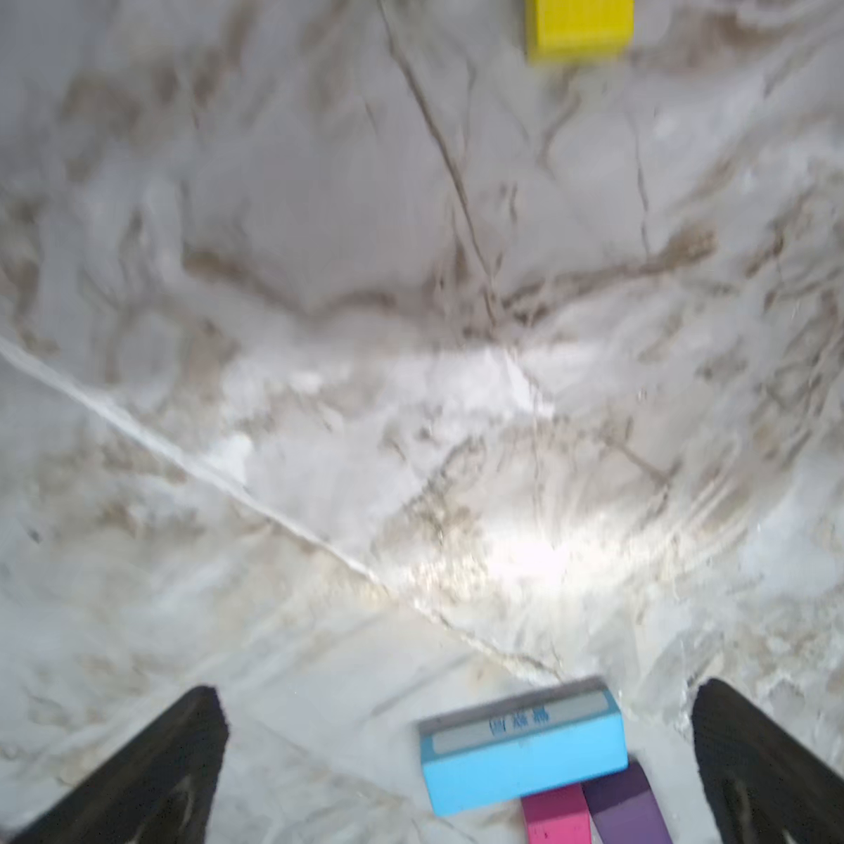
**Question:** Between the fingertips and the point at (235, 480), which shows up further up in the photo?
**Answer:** The point at (235, 480)

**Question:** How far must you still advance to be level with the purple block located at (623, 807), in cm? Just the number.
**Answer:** 5.6

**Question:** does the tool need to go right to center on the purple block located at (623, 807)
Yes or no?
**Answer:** Yes

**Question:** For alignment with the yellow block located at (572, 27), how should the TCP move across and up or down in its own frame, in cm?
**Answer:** right by 3.3 / up by 12.5

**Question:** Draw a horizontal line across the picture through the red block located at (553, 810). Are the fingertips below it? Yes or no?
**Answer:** No

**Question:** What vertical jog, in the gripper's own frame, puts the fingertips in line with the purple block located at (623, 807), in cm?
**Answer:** down by 14.3

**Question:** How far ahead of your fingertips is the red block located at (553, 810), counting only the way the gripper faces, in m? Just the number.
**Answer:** 0.055

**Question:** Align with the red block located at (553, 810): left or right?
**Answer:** right

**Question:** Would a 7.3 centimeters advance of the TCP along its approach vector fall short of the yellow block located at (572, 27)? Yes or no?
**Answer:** Yes

